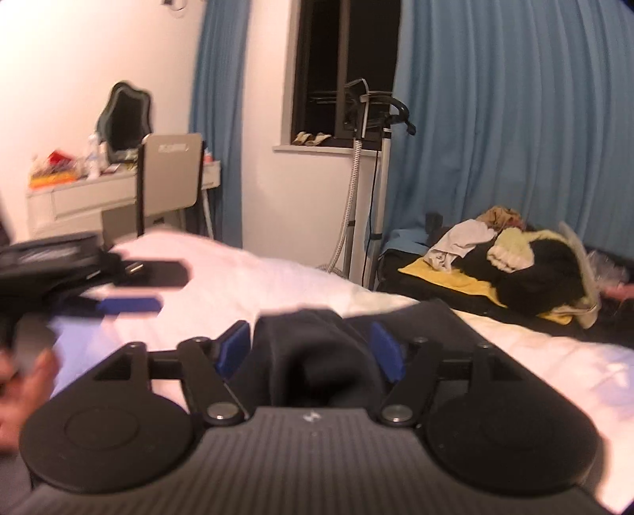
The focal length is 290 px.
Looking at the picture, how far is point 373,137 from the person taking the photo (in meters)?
1.134

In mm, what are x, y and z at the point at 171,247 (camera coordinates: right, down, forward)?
(-285, -20, 538)

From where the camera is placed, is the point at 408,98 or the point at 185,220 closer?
the point at 408,98

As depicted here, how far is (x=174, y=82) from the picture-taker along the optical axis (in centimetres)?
167.5

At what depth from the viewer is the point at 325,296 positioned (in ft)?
1.418

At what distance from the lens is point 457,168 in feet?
4.213

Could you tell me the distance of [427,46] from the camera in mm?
1111

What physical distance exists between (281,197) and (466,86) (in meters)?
1.288

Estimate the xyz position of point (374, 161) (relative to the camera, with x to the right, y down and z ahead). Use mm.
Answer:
(268, -442, 1285)

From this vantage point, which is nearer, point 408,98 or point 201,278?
point 201,278

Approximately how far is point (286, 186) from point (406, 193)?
77.1 centimetres

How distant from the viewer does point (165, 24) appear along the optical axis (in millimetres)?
1379

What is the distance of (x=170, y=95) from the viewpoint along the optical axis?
5.565 feet

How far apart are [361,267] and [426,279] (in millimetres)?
510

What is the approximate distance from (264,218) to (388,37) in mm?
1428

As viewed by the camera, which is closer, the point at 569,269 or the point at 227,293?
the point at 227,293

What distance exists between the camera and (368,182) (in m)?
1.316

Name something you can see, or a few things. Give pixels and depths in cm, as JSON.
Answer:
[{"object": "white bed", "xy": [277, 285], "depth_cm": 45.1}, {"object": "garment steamer stand", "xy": [385, 173], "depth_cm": 112.6}]
